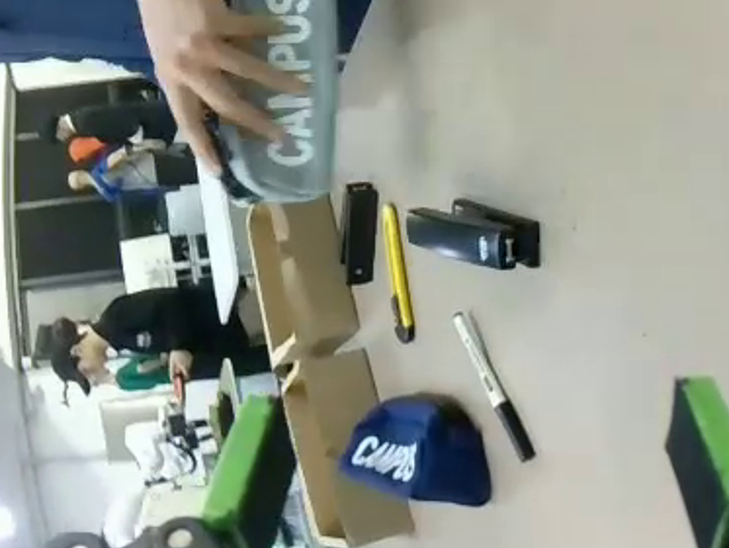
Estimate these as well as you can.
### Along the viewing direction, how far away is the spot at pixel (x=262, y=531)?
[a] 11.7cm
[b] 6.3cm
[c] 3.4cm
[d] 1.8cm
[a]

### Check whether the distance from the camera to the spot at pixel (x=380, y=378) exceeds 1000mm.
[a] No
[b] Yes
[a]

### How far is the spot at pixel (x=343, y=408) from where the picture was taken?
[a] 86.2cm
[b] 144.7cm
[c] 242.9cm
[a]

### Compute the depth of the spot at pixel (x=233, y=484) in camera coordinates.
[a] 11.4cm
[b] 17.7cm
[a]

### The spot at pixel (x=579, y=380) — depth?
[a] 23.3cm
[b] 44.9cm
[b]

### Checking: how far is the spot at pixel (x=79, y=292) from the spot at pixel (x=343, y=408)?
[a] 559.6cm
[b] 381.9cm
[a]

